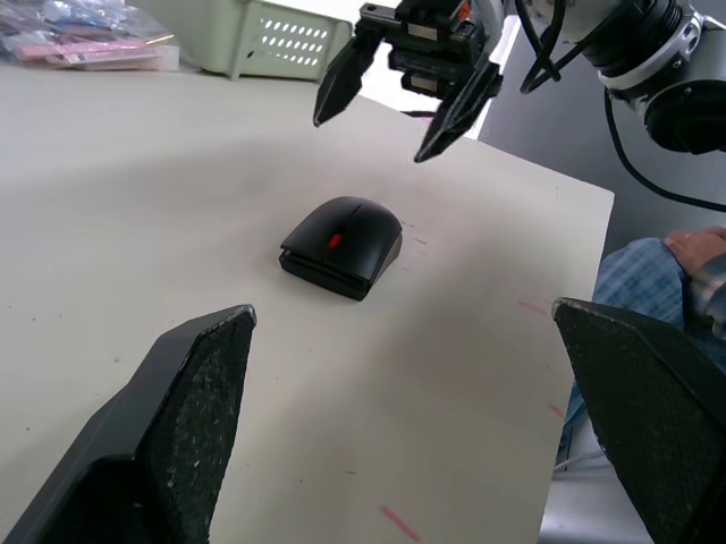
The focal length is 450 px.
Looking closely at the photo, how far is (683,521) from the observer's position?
0.064 m

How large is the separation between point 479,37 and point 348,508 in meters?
0.248

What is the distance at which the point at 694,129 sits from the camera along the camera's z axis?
0.314 meters

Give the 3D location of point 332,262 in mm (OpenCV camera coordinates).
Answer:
(-18, -8, 251)

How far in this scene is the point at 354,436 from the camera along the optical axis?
169 millimetres

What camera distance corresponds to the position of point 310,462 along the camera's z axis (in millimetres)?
154

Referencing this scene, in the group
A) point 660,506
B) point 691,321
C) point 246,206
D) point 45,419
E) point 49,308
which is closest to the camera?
point 660,506

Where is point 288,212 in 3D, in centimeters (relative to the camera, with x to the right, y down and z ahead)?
(-5.6, -4.7, 32.8)

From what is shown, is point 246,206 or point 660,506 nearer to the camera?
point 660,506

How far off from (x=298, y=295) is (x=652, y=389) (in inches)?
7.47

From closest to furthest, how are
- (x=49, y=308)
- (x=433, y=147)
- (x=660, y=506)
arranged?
1. (x=660, y=506)
2. (x=49, y=308)
3. (x=433, y=147)

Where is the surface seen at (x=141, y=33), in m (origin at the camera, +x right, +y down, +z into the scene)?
(-0.298, -0.323, 0.585)

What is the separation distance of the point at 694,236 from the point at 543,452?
87.3 centimetres

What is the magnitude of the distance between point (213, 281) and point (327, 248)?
0.212 feet

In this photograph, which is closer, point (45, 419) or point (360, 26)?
point (45, 419)

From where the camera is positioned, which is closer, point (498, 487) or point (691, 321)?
point (498, 487)

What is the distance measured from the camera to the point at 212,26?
0.602 m

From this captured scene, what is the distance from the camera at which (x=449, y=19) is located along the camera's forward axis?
24.2 cm

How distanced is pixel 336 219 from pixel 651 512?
229 mm

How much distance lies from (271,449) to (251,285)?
103mm

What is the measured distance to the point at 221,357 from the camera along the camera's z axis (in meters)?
0.081

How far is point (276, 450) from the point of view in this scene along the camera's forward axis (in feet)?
0.509

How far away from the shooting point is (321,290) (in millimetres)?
252
